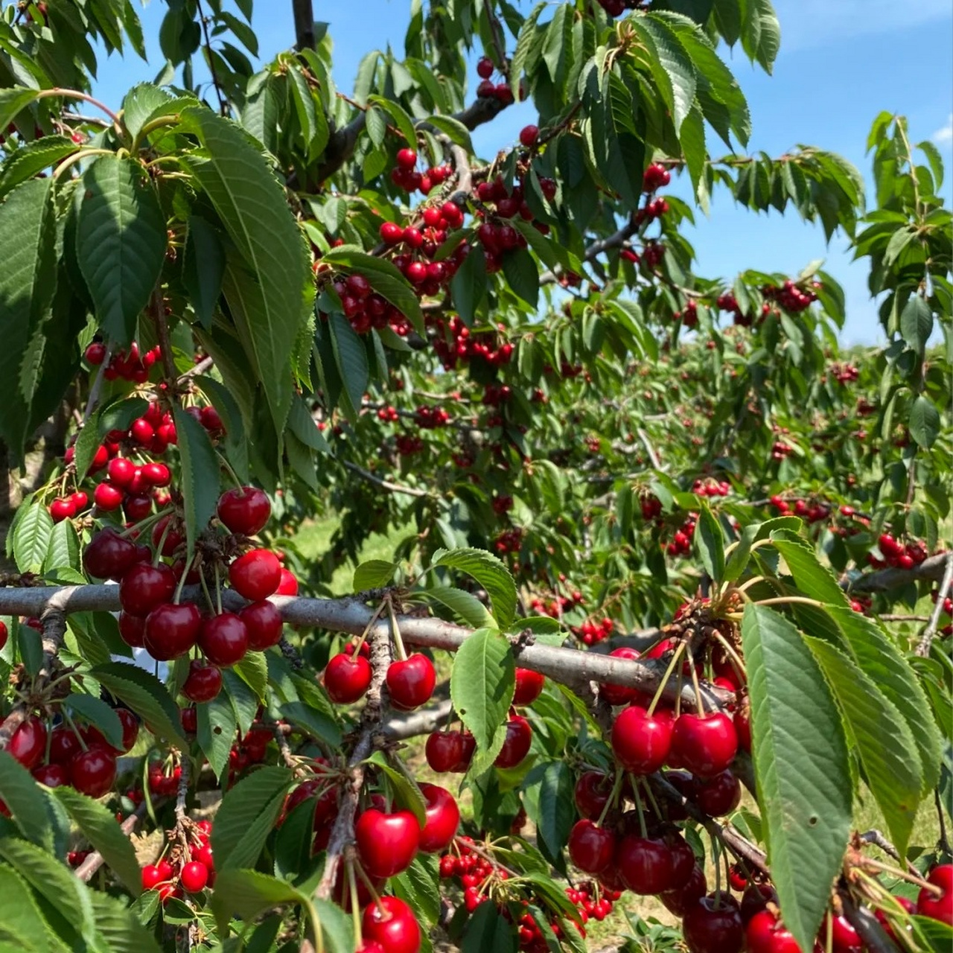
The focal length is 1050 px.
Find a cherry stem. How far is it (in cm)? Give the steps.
Location: (666, 677)
Edges: (649, 714), (683, 642)
Apparent size = sqrt((683 - 649)^2 + (714 - 642)^2) = 80 px
Physical size: about 2.6 cm
Depth = focal length * physical size / apparent size = 1050 * 2.6 / 80 = 34.1 cm
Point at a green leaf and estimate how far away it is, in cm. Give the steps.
Location: (257, 247)
Edges: (208, 109), (283, 427)
Apparent size = sqrt((283 - 208)^2 + (427 - 109)^2) = 327 px
Physical size: about 10.2 cm
Depth = focal length * physical size / apparent size = 1050 * 10.2 / 327 = 32.8 cm
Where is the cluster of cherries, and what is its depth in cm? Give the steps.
Location: (186, 619)
Edges: (87, 571), (292, 594)
Apparent size = sqrt((292 - 87)^2 + (594 - 571)^2) = 206 px
Physical size: about 7.7 cm
Depth = focal length * physical size / apparent size = 1050 * 7.7 / 206 = 39.2 cm
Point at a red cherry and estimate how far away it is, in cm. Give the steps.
Location: (438, 819)
Edges: (436, 853), (441, 787)
Apparent size = sqrt((441 - 436)^2 + (853 - 787)^2) = 66 px
Physical size: about 2.2 cm
Depth = focal length * physical size / apparent size = 1050 * 2.2 / 66 = 35.0 cm
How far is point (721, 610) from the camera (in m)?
0.354
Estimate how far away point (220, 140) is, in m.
0.324
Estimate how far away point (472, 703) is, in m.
0.353
